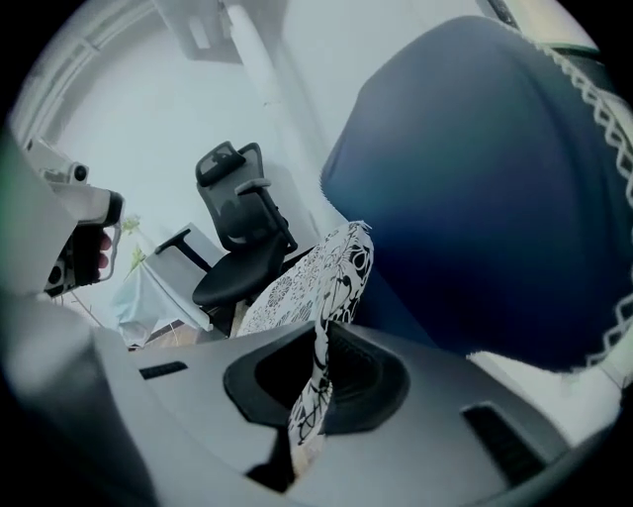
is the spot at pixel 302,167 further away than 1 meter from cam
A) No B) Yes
A)

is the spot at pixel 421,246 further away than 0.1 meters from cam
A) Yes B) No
A)

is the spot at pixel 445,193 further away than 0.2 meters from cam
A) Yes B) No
B)

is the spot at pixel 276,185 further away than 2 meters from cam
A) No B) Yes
A)

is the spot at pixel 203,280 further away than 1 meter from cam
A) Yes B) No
B)

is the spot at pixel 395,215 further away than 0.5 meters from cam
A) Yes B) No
B)

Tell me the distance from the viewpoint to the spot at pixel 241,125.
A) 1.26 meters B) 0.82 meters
B)

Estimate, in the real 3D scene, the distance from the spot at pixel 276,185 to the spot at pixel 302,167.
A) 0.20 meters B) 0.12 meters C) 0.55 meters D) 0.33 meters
C)

